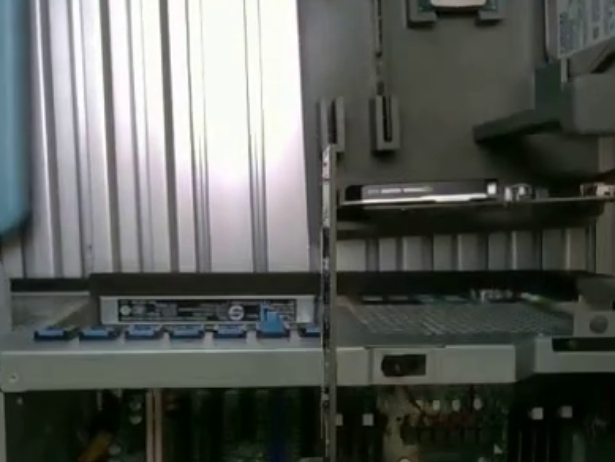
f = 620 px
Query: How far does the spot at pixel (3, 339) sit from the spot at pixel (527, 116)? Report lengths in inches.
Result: 11.6 in
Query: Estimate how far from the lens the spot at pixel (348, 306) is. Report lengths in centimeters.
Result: 38.0 cm
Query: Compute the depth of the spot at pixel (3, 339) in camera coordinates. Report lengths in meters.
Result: 0.275 m
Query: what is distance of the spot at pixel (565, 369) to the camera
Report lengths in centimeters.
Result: 29.5 cm
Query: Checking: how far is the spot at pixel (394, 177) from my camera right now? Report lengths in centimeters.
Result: 43.1 cm
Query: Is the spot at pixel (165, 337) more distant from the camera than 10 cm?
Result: yes
